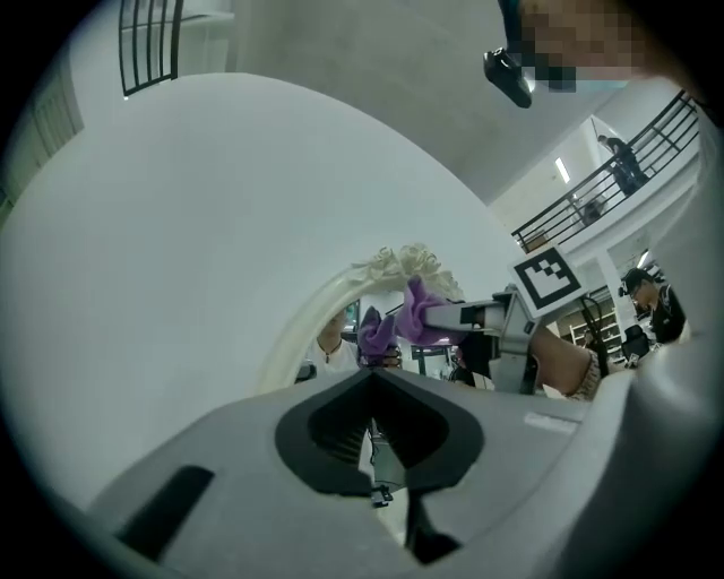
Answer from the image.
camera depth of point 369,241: 343 millimetres.
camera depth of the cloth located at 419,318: 232 millimetres.
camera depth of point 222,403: 147 millimetres.
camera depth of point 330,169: 409 millimetres.
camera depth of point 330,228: 319 millimetres.
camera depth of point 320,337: 256 millimetres.
